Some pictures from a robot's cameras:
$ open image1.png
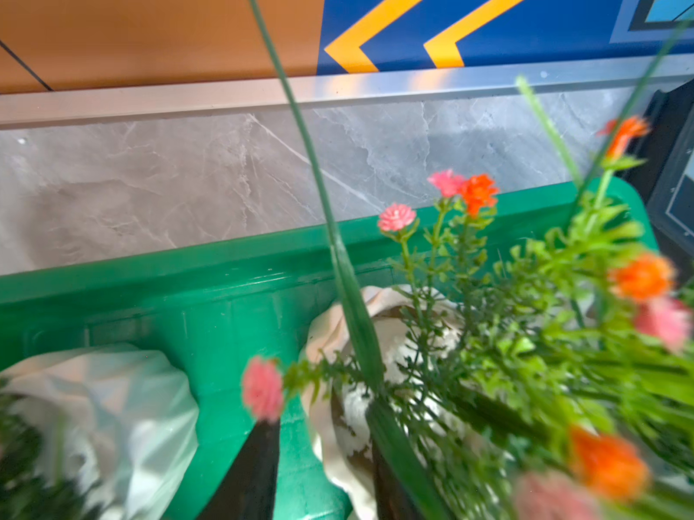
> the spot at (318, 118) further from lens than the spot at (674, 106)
Nope
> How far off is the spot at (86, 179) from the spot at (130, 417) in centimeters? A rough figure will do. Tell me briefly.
Around 15 centimetres, point to point.
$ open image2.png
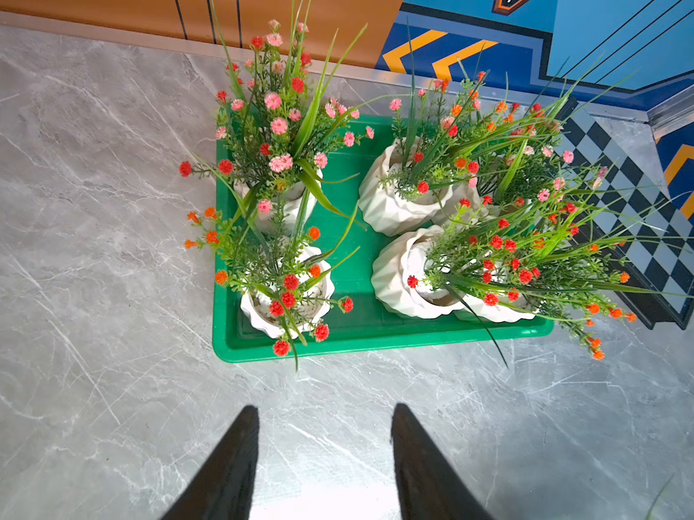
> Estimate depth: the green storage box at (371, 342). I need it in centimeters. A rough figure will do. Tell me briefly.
Roughly 29 centimetres from the viewpoint.
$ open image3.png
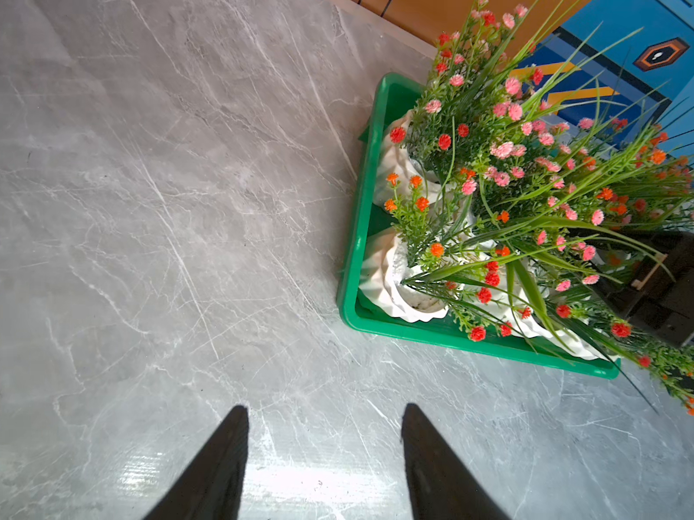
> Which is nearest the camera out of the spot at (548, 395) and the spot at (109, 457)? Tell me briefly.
The spot at (109, 457) is closer.
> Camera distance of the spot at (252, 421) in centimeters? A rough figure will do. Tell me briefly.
It's roughly 28 centimetres from the lens.
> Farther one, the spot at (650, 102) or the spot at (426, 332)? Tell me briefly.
My answer is the spot at (650, 102).
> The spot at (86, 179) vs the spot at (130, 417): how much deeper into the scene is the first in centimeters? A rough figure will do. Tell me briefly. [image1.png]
My estimate is 7 centimetres.
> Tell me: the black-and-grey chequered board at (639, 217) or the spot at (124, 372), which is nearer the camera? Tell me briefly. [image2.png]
The spot at (124, 372) sits closer.
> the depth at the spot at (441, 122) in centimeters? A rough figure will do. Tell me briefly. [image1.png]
I'd estimate 24 centimetres.
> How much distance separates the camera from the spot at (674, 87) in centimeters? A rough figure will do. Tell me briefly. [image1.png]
About 28 centimetres.
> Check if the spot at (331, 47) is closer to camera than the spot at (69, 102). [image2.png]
Nope
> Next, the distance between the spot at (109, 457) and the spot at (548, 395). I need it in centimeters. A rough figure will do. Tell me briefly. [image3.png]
About 51 centimetres, straight-line.
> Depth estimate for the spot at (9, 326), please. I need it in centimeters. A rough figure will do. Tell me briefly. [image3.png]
Somewhere near 22 centimetres.
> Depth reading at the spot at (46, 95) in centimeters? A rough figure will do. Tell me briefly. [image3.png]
24 centimetres from the camera.
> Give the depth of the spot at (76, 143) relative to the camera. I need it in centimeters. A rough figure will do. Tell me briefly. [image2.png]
About 30 centimetres from the camera.
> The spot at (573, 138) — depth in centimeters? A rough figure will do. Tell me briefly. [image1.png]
About 26 centimetres from the camera.
